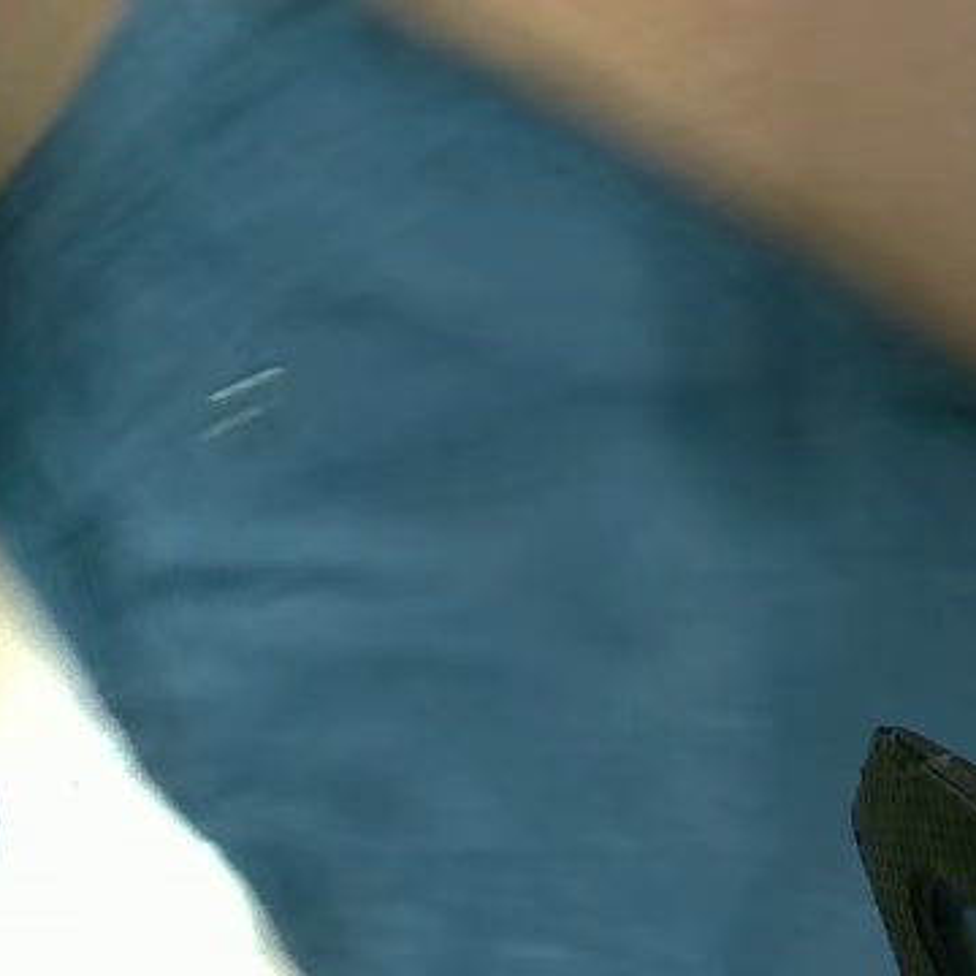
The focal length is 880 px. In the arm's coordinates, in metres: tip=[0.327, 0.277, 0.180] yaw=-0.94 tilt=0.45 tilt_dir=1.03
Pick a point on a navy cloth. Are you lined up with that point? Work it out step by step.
Navy cloth: at (508, 586)
Going straight down, the gripper lands at: (529, 586)
Error right in the image ≈ -0.007 m
Error up in the image ≈ -0.001 m
Image right, in the arm's axes = (cos(yaw), sin(yaw)) = (cos(-0.94), sin(-0.94)) = (0.590, -0.808)
Image up, in the arm's axes = (-sin(yaw), cos(yaw)) = (0.808, 0.590)
Move = error right · image right + error up · image up = -0.007 · (0.590, -0.808) + (-0.001) · (0.808, 0.590) = (-0.005, 0.005) m
New position = tip + move = (0.327, 0.277) + (-0.005, 0.005) = (0.322, 0.282) m
Length of the move = √((-0.005)² + 0.005²) = 0.007 m
Lined up (within 0.02 m)? 0.007 < 0.02, so yes
